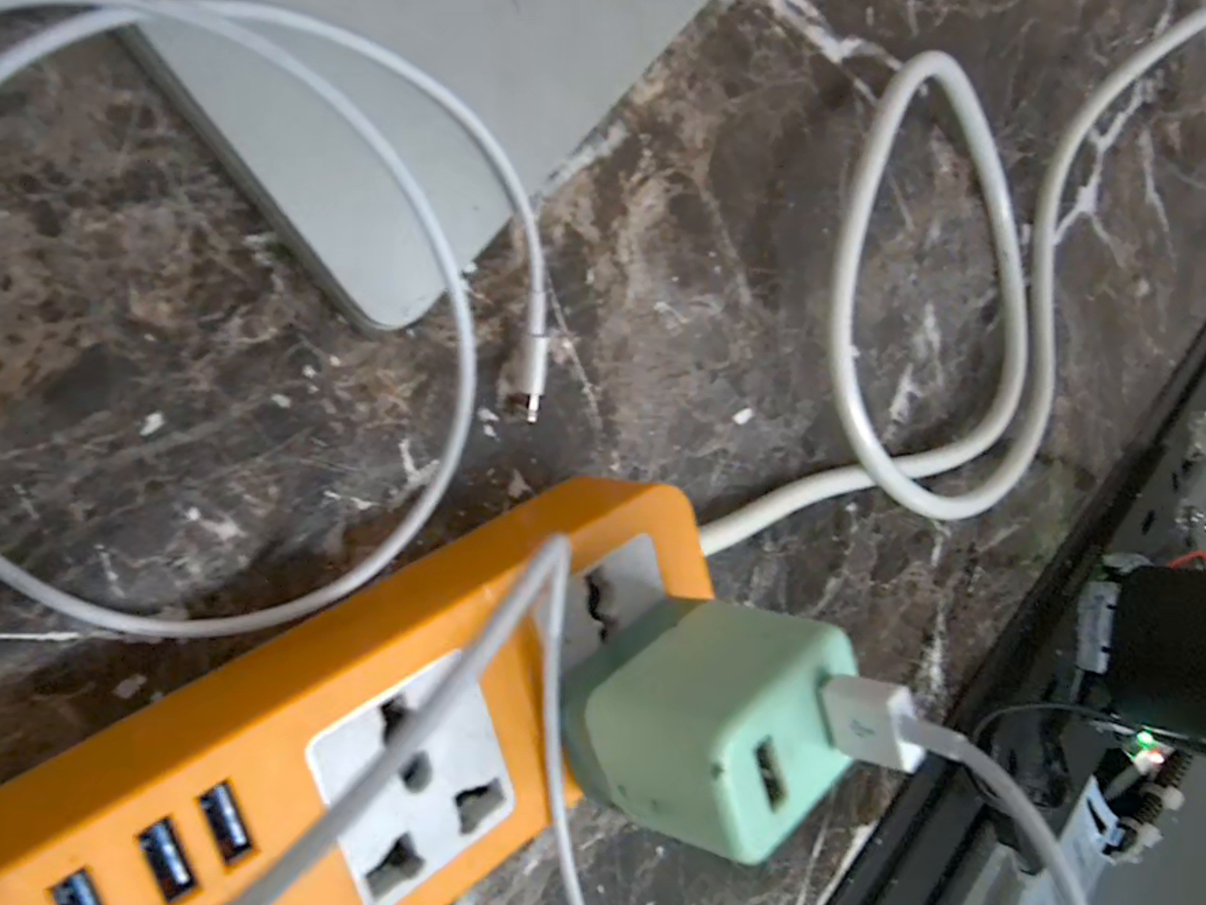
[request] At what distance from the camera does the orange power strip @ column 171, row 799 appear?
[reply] roughly 139mm
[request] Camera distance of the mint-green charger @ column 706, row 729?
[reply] roughly 151mm
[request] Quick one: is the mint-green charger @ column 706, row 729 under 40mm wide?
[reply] no
